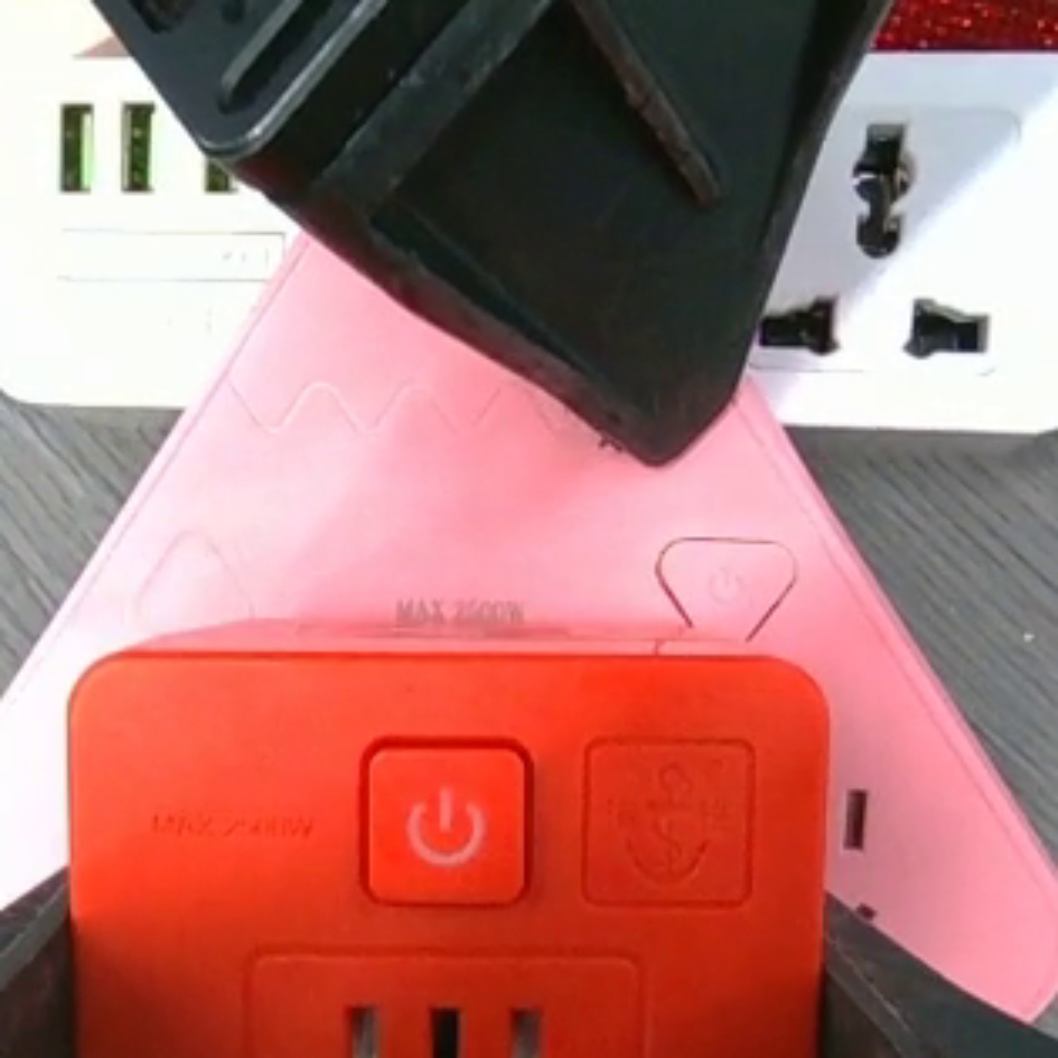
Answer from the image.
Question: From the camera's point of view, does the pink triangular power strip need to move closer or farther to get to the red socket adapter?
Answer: Closer.

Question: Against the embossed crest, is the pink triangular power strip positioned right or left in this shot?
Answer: Left.

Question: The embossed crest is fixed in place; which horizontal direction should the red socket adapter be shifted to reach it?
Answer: Right.

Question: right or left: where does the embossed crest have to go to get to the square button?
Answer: Left.

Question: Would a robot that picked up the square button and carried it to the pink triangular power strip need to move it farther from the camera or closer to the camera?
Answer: Farther.

